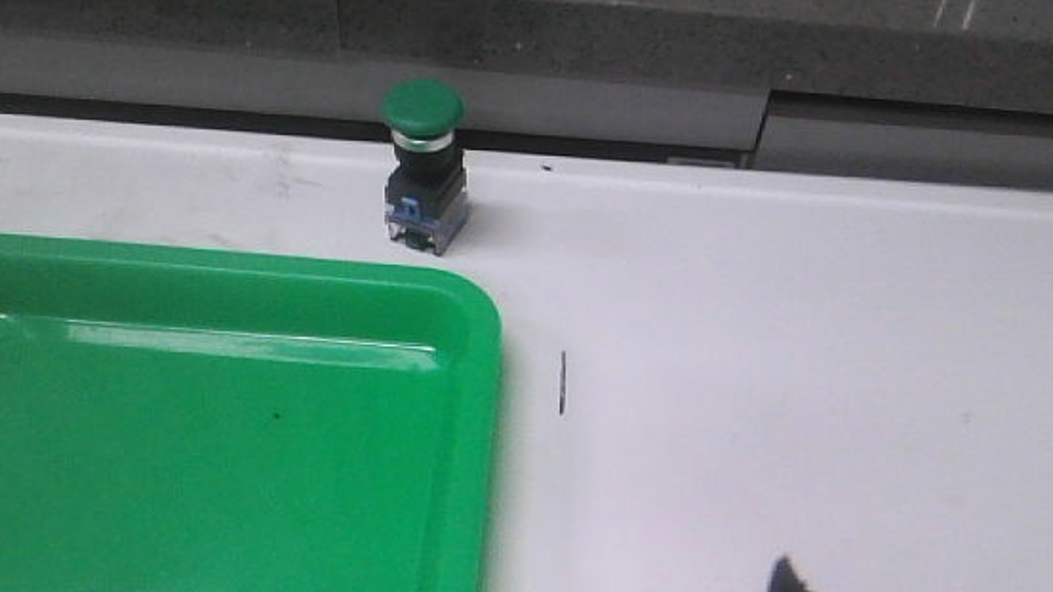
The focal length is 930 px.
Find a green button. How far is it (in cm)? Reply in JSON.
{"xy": [421, 109], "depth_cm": 42.3}
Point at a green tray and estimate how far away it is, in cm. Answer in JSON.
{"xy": [204, 446], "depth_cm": 39.0}
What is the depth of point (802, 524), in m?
0.390
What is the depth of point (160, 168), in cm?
49.8
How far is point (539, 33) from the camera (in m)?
0.466
